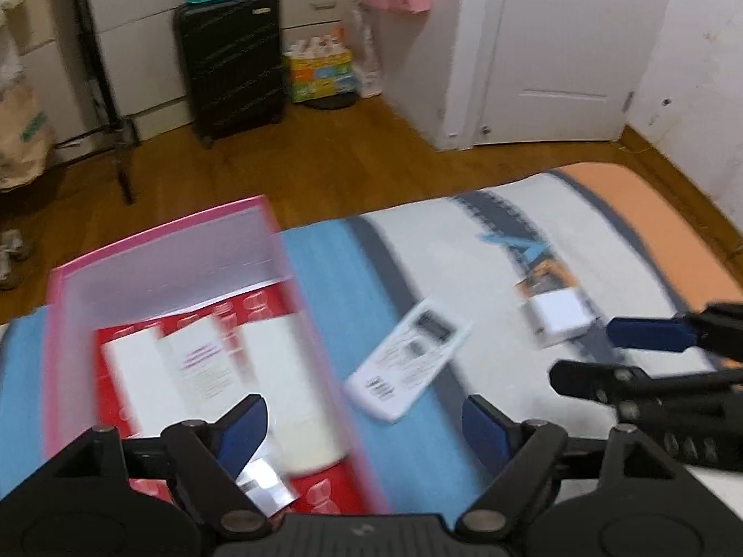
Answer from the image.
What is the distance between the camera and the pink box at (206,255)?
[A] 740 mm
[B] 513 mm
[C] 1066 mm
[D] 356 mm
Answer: [D] 356 mm
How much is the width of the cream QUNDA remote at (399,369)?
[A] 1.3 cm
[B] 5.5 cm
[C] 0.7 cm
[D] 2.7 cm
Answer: [B] 5.5 cm
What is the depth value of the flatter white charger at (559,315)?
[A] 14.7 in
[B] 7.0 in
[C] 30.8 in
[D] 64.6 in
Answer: [A] 14.7 in
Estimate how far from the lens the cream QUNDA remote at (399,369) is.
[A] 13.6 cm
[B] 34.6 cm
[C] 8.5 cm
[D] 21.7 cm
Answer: [B] 34.6 cm
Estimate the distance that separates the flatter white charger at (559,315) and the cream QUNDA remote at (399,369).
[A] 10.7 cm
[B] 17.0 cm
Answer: [B] 17.0 cm
